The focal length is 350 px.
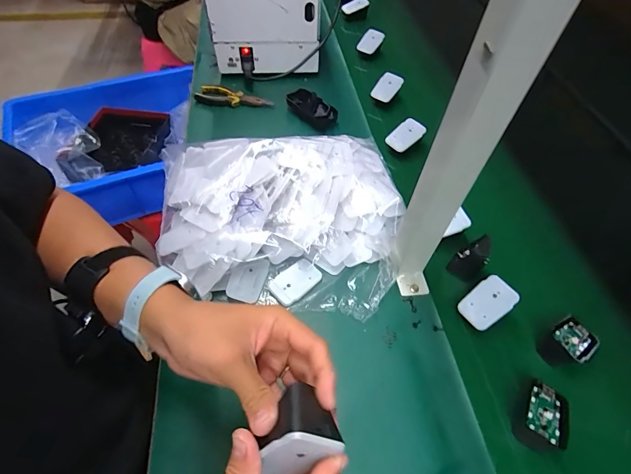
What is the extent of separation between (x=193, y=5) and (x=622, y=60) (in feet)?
4.712

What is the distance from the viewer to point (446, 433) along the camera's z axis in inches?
14.55

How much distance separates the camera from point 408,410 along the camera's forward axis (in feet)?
1.271

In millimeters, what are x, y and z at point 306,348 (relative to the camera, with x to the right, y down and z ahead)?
(-6, 83, 261)

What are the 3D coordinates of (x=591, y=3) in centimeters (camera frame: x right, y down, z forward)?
(88.0, -74.3, 111.2)

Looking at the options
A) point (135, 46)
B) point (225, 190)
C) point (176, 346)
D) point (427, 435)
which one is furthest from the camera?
point (135, 46)

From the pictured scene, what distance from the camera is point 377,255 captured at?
490 millimetres

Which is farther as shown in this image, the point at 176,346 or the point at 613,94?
the point at 613,94

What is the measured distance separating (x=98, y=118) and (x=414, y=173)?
85.4 cm

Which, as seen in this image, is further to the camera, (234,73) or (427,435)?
(234,73)

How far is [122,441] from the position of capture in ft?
1.121

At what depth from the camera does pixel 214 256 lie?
42.5 cm

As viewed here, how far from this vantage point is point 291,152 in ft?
1.679

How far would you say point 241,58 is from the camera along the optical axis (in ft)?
2.381

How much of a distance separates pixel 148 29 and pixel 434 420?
5.166ft

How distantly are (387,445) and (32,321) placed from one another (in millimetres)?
346

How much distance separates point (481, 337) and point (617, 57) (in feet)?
4.147

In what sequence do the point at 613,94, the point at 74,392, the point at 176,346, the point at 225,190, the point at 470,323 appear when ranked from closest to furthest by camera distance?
the point at 176,346, the point at 74,392, the point at 470,323, the point at 225,190, the point at 613,94

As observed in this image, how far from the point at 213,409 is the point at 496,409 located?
1.060 feet

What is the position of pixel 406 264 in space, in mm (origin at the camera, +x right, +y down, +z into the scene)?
(129, 39, 495)

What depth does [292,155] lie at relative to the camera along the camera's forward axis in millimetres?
506

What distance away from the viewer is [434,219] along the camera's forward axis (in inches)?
17.87

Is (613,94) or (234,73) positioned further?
(613,94)
